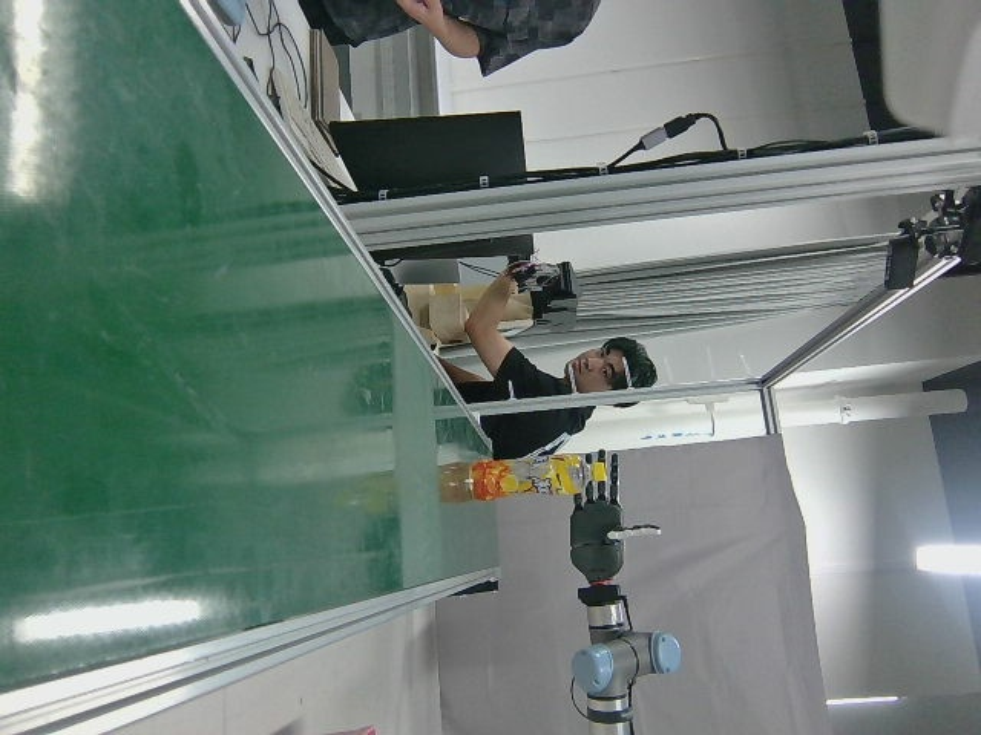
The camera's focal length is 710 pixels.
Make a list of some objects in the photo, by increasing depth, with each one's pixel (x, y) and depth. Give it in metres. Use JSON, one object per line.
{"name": "black computer monitor", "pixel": [410, 152], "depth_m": 1.199}
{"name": "gray curtain", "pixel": [725, 574], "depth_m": 1.746}

